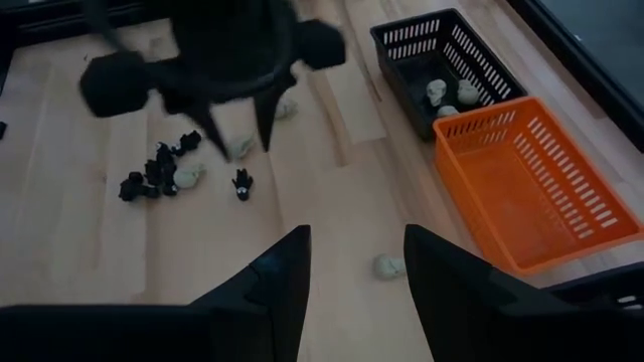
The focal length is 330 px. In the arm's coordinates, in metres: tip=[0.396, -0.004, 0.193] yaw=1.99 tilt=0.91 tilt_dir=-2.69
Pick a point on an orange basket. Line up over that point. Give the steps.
Orange basket: at (546, 215)
Where the gripper would land: (347, 325)
Gap right in the picture ~ 0.199 m
Gap up in the picture ~ 0.097 m
Picture right, in the arm's axes = (cos(yaw), sin(yaw)) = (cos(1.99), sin(1.99)) = (-0.407, 0.913)
Picture up, in the arm's axes = (-sin(yaw), cos(yaw)) = (-0.913, -0.407)
Move = gap right * picture right + gap up * picture up = 0.199 * (-0.407, 0.913) + 0.097 * (-0.913, -0.407) = (-0.170, 0.142) m
Goal = tip + move = (0.396, -0.004) + (-0.170, 0.142) = (0.226, 0.138) m
Distance to move = sqrt((-0.170)**2 + 0.142**2) = 0.222 m
Lined up already (within 0.02 m)? 0.222 >= 0.02, so no
